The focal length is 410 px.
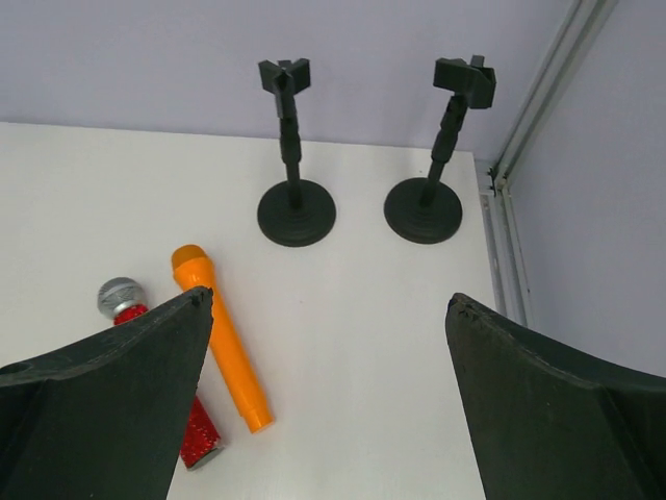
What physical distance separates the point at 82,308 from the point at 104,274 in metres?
0.049

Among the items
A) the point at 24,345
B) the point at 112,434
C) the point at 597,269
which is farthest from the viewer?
the point at 24,345

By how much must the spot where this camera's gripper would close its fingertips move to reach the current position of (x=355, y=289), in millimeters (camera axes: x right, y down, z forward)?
(29, 31, 362)

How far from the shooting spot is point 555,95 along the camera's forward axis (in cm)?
51.8

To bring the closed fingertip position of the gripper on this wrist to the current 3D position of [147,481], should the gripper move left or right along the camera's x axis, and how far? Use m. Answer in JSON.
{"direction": "left", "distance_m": 0.043}

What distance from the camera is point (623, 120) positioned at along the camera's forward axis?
15.53 inches

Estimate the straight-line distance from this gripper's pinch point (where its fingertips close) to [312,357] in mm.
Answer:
332

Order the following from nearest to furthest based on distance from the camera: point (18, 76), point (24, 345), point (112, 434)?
point (112, 434)
point (24, 345)
point (18, 76)

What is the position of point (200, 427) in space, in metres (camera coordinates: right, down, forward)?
(-0.130, 0.172, 0.391)

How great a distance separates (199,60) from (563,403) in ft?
1.972

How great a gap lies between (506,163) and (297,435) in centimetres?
49.6

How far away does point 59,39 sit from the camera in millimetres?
538

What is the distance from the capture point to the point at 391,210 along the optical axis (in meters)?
0.565

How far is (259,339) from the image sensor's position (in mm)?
473

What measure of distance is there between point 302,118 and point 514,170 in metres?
0.338

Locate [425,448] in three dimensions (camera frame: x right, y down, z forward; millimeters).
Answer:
(93, 204, 415)

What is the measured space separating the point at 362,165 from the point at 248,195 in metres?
0.179

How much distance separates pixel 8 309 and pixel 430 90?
609mm

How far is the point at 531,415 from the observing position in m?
0.084

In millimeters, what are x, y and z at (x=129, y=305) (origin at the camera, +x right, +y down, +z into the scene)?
(-228, 62, 450)

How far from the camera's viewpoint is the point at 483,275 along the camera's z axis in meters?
0.525

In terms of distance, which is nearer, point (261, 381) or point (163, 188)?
point (261, 381)

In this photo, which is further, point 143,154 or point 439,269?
point 143,154

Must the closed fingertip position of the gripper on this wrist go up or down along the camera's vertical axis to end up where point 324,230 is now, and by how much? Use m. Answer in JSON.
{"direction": "up", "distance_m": 0.043}

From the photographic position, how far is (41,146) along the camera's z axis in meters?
0.635

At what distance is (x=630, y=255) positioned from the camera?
37.2 centimetres

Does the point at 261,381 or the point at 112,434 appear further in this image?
the point at 261,381
